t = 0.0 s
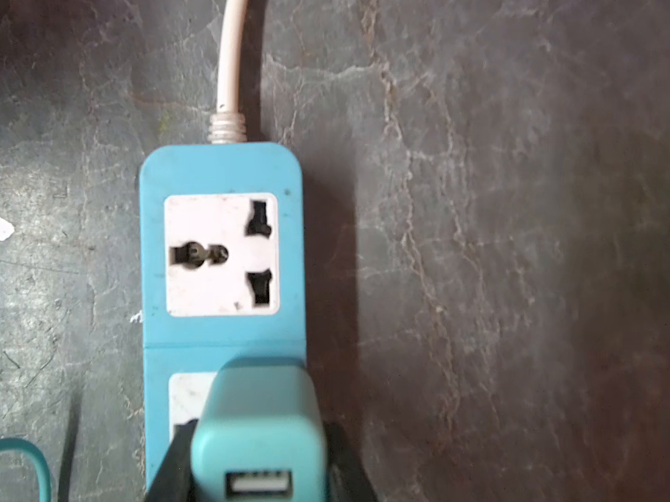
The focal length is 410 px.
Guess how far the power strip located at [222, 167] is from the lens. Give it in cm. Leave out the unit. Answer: 11.7
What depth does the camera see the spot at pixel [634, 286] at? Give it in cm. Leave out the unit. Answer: 17.3
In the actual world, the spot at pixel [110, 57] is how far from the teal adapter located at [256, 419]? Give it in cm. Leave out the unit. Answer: 13.2
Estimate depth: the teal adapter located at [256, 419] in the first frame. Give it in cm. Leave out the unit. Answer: 7.9
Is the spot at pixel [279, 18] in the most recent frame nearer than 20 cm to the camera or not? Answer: Yes.
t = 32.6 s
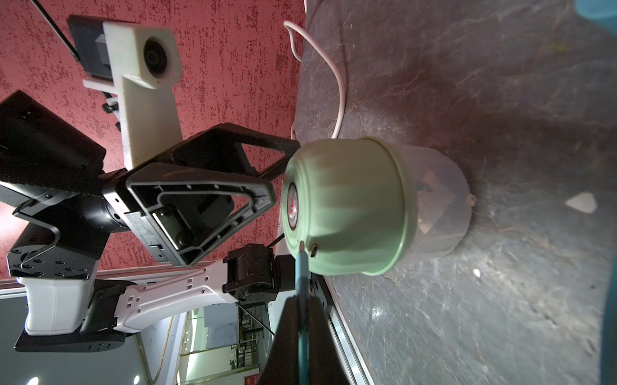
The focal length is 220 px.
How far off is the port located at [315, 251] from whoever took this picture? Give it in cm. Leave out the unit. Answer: 11.5
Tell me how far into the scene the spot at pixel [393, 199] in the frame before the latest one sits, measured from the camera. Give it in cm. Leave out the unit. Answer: 15.7
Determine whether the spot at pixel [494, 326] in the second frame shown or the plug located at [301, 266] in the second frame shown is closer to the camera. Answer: plug located at [301, 266] in the second frame shown
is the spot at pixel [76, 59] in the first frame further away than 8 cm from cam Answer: Yes.
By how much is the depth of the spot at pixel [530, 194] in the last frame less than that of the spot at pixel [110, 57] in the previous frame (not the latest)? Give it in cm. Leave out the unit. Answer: 2.1
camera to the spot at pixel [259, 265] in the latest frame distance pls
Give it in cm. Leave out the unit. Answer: 36.8
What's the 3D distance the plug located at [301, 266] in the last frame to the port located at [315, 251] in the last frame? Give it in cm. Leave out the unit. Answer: 1.5
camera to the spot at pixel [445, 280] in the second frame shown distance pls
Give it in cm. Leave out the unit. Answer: 16.1
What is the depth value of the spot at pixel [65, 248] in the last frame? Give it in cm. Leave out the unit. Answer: 18.8
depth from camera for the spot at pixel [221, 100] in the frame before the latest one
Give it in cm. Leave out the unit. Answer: 13.2
